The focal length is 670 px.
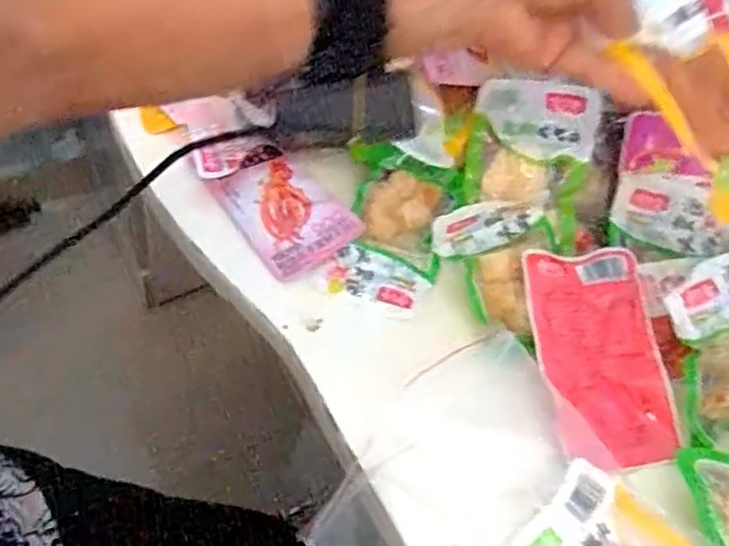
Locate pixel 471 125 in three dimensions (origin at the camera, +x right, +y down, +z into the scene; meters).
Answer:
(0.075, -0.108, 0.489)

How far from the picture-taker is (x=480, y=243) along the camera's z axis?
0.478m

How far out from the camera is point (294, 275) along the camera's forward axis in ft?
1.520

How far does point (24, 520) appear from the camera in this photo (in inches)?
17.40

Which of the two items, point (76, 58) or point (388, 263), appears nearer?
point (76, 58)

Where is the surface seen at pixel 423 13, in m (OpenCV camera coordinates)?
(0.028, -0.127, 0.321)

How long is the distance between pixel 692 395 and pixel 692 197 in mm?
135

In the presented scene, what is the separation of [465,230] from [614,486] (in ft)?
0.581

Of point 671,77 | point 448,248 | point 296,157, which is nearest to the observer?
point 671,77

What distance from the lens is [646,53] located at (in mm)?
359

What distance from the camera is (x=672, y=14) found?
38.2 centimetres

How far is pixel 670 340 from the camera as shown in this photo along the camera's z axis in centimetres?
47.4

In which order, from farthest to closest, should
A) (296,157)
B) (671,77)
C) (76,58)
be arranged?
(296,157) > (671,77) > (76,58)

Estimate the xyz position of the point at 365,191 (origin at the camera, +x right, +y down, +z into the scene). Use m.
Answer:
(-0.001, -0.063, 0.502)

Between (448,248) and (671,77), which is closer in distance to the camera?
(671,77)

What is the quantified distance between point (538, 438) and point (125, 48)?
316 mm

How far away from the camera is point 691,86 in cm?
36.9

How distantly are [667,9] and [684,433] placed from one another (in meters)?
0.249

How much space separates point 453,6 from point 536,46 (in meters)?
0.055

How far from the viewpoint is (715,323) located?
0.420m

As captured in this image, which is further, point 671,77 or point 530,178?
point 530,178

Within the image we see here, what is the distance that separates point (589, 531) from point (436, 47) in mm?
276

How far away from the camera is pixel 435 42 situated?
1.104ft
